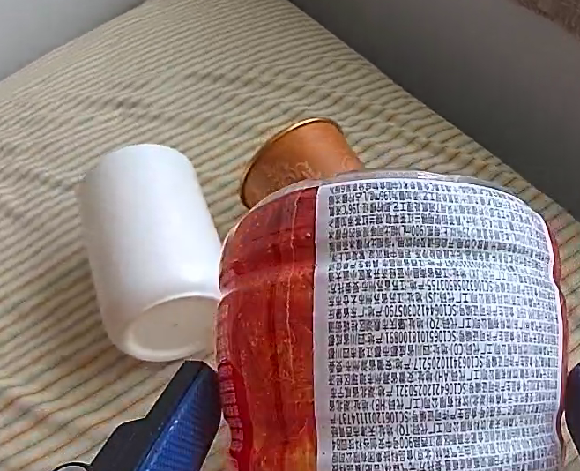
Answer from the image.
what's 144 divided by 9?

16

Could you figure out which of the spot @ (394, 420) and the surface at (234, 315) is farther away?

surface at (234, 315)

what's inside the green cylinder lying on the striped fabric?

The cylinder there is white, not green.

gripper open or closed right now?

It's open, with the jaws spread wide on either side of the labelled container.

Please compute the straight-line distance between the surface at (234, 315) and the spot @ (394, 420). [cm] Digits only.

3.8

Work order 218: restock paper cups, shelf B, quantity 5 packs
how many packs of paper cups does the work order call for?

It calls for 5 packs.

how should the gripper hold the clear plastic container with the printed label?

Grip it gently but firmly on both sides, since thin plastic can dent if squeezed hard.

